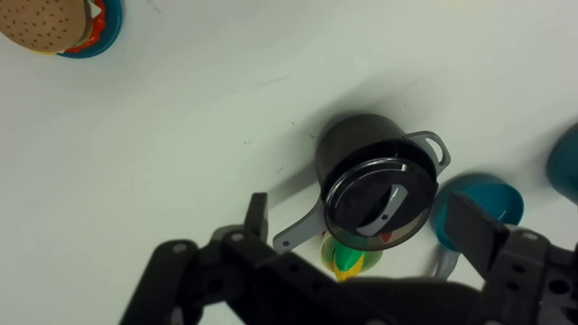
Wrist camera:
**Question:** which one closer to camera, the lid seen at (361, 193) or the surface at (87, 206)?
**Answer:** lid seen at (361, 193)

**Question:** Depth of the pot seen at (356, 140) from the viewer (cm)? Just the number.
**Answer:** 31.3

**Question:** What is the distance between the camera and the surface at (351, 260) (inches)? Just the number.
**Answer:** 15.6

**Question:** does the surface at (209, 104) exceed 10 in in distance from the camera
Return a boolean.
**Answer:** true

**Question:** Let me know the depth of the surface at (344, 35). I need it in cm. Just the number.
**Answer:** 33.8

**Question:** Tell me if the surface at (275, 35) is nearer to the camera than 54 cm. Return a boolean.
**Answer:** true

